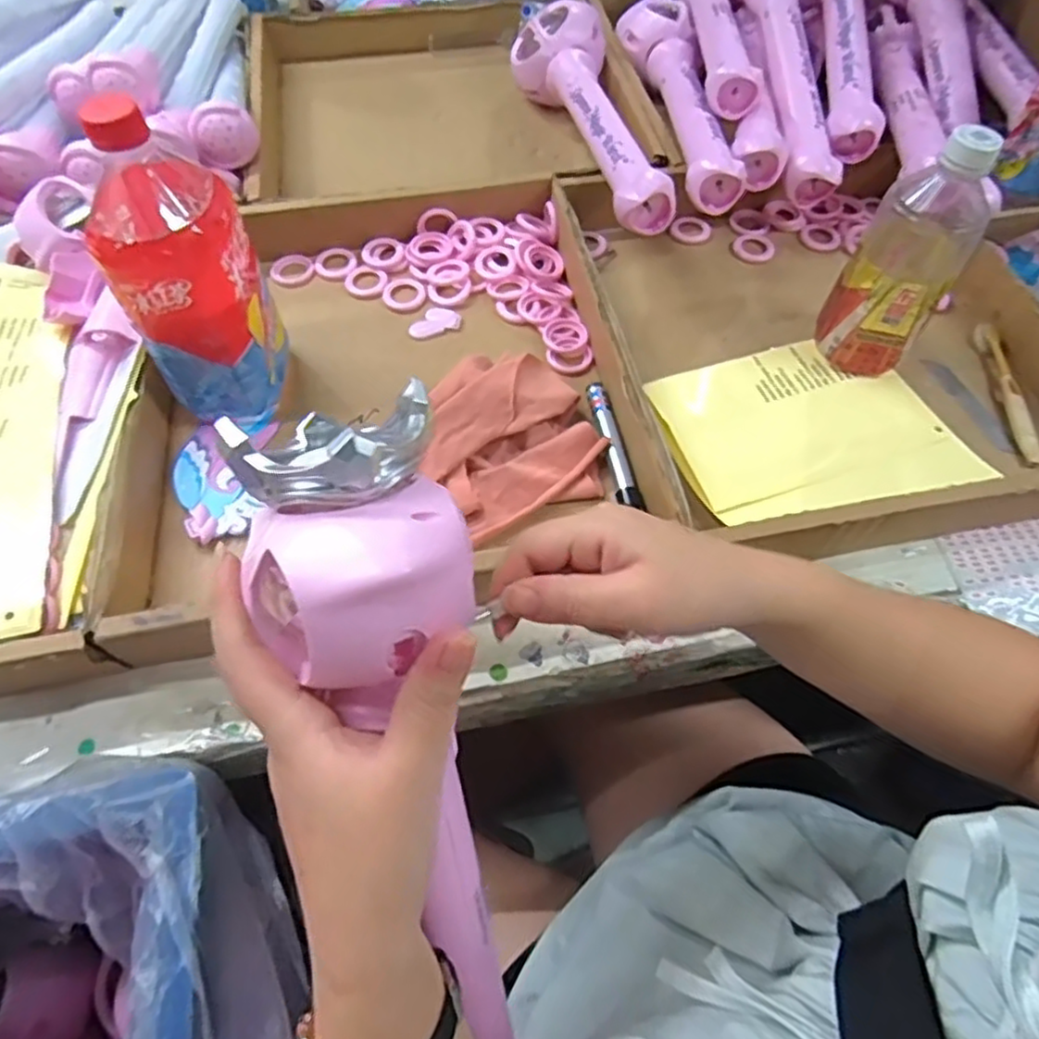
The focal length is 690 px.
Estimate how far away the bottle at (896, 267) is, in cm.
50.1
